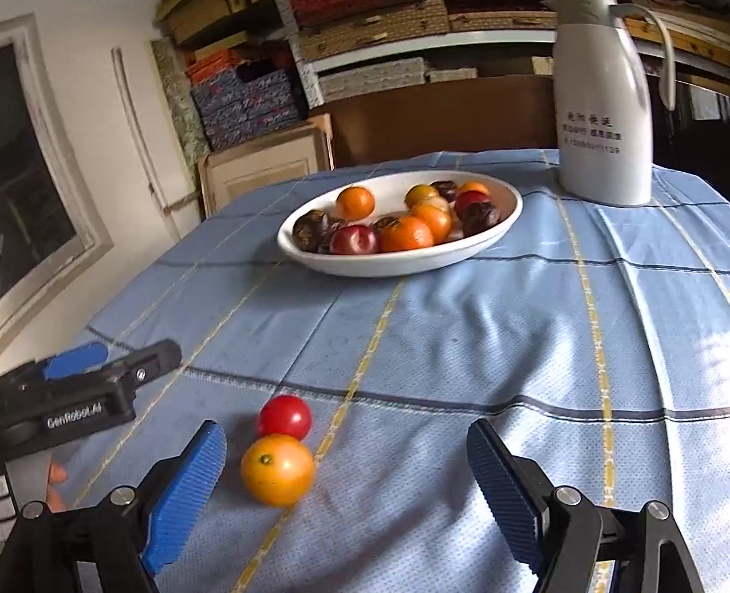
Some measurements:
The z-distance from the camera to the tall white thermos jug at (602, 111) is 11.9 in.
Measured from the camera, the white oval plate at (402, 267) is 10.7 in away.
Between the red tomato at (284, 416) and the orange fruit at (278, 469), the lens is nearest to the orange fruit.
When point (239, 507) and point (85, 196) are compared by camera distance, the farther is point (85, 196).
